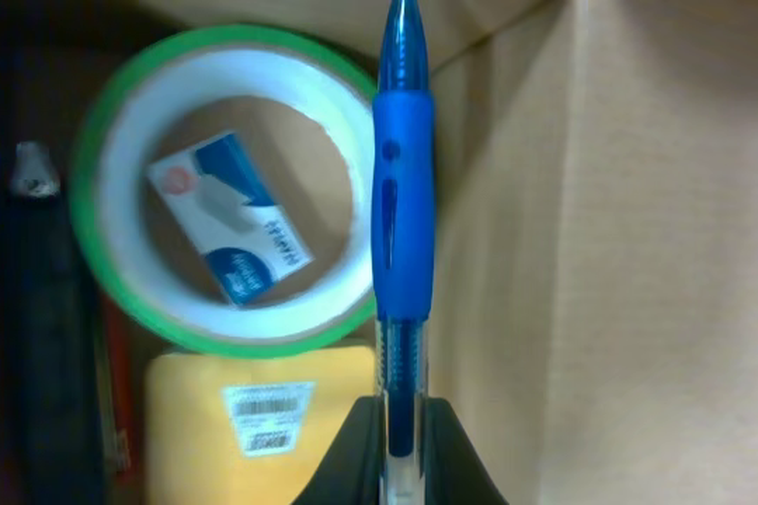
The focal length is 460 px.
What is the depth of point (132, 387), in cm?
15.5
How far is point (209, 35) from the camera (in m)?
0.114
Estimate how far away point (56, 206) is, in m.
0.122
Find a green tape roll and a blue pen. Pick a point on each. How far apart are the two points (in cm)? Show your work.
Green tape roll: pixel (235, 35), depth ≈ 11.7 cm
Blue pen: pixel (403, 218), depth ≈ 8.2 cm
Difference across the image ≈ 6.6 cm
Depth difference = 11.7 - 8.2 = 3.5 cm
Straight-line distance = √(difference across the image² + depth difference²) = √(6.6² + 3.5²) = 7.5 cm
